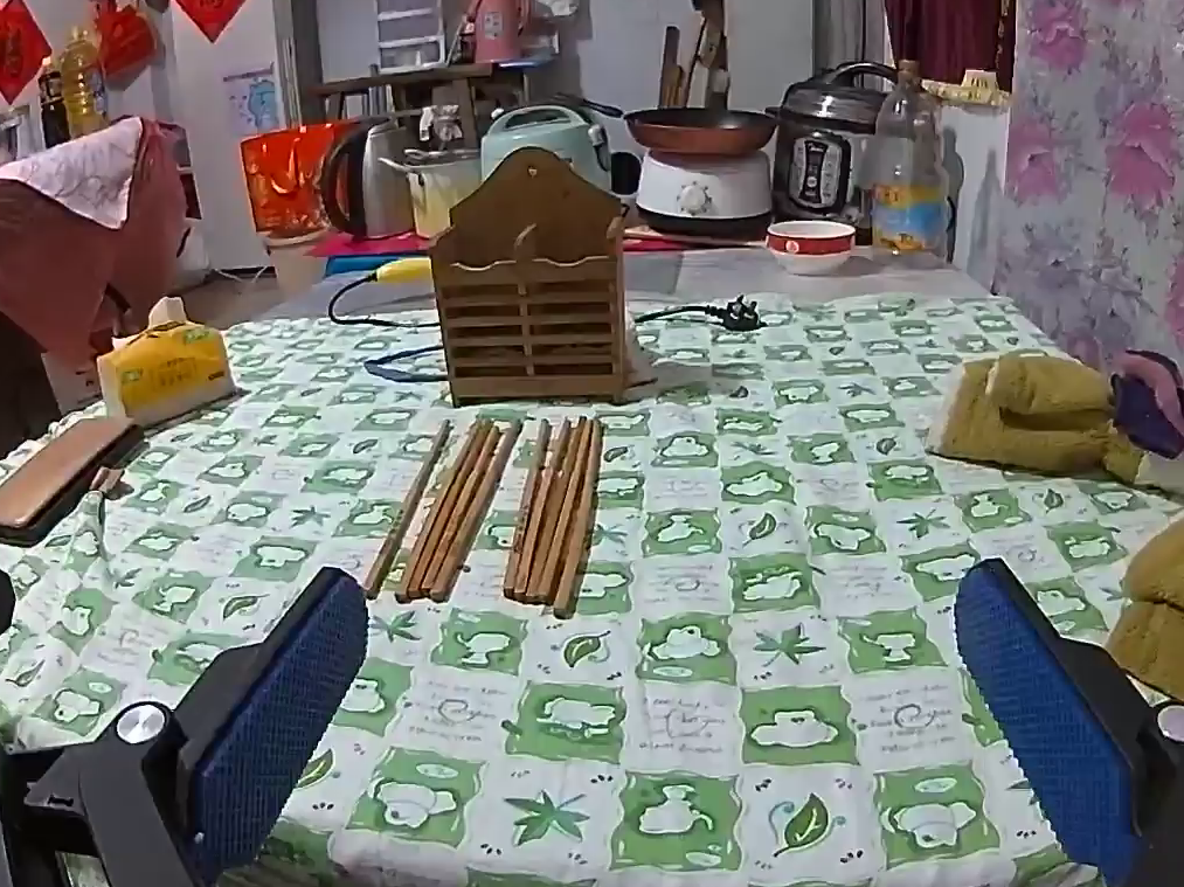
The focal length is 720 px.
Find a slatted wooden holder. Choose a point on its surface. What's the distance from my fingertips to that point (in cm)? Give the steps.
Where the fingertips would meet: at (670, 565), depth ≈ 12.9 cm
Slatted wooden holder: at (530, 254), depth ≈ 54.2 cm
Ahead = object depth − fingertip depth = 54.2 − 12.9 = 41.3 cm
Right of the fingertips ≈ -10.4 cm
Down from the fingertips ≈ -12.3 cm
Total distance = √(ahead² + right² + down²) = √(41.3² + (-10.4)² + (-12.3)²) = 44.3 cm
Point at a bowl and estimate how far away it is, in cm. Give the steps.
Position in the image: (802, 243)
Opposite edges: (768, 247), (853, 247)
Apparent span = 853 − 768 = 85 px
Actual span ≈ 11.5 cm
Distance = focal length × actual span ÷ apparent span = 720 × 11.5 ÷ 85 = 97.4 cm
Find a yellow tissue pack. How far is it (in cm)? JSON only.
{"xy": [166, 371], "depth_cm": 52.8}
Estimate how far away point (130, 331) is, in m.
1.79
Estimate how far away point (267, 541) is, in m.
0.38
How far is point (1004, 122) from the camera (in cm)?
93.2
